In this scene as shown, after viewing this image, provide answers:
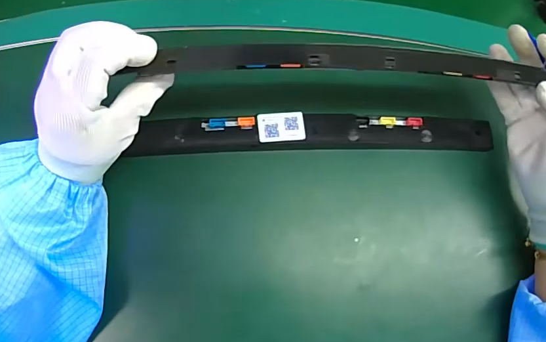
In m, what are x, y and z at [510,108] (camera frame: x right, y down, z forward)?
(0.203, -0.058, 0.298)

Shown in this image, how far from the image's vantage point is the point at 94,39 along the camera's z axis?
212 millimetres

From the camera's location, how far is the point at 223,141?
311mm

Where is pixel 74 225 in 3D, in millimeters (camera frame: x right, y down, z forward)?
(-139, 36, 255)

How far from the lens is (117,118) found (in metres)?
0.25

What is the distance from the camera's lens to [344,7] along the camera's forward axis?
0.34 m

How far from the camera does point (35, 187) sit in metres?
0.24

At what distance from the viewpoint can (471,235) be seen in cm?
31.9

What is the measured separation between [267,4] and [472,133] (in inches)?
8.50

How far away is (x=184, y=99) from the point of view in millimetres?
313

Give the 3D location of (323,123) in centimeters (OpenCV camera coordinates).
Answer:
(4.0, -3.7, 31.5)

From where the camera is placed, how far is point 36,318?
0.25 metres

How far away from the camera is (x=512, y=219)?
32.6cm
